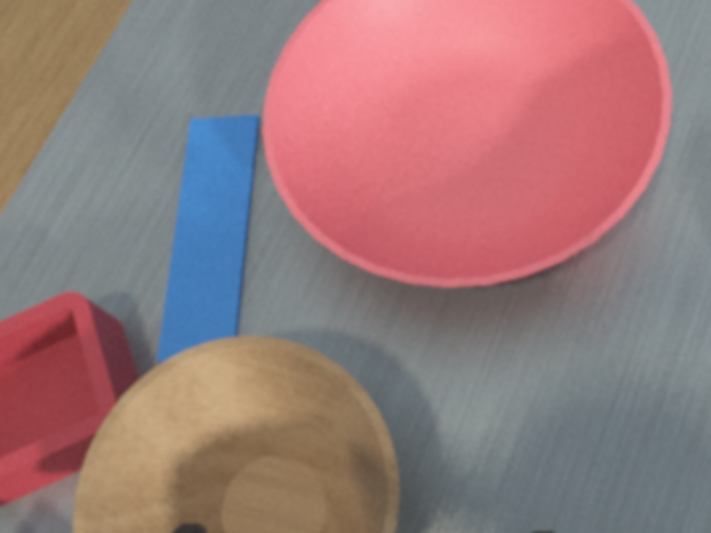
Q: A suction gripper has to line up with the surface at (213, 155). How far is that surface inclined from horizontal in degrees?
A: 0
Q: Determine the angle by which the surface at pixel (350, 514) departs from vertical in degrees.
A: 37
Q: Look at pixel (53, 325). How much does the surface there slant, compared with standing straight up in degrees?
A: 1
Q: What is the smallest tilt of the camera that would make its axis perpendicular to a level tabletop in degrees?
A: 26
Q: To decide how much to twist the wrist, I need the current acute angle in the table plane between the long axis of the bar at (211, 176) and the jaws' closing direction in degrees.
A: 90
